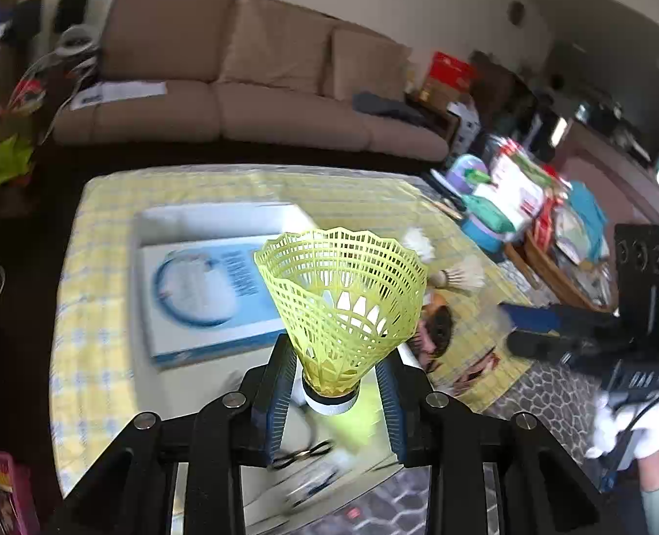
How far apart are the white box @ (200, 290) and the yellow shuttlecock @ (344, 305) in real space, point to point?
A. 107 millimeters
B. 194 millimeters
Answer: B. 194 millimeters
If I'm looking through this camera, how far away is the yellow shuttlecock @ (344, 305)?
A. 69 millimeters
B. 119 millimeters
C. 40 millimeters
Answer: B. 119 millimeters
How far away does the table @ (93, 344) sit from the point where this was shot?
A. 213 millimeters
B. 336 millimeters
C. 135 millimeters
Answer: A. 213 millimeters
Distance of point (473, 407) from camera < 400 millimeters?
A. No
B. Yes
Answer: B. Yes
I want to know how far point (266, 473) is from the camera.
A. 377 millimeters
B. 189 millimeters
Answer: B. 189 millimeters
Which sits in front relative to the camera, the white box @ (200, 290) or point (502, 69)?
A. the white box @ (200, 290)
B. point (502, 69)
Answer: A. the white box @ (200, 290)
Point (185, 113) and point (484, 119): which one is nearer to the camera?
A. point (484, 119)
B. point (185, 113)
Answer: B. point (185, 113)
